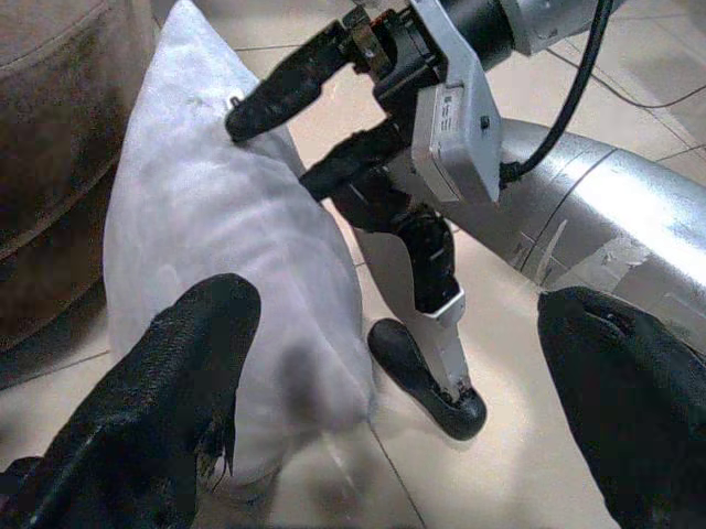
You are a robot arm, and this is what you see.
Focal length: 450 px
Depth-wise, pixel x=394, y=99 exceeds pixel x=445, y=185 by 0.03m.
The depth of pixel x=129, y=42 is 0.40m.
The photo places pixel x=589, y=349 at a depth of 0.08m.
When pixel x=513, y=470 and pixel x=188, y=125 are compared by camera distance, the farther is pixel x=513, y=470.
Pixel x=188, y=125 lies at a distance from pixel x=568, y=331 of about 0.25m.
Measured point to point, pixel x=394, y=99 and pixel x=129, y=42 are 0.33m apart.
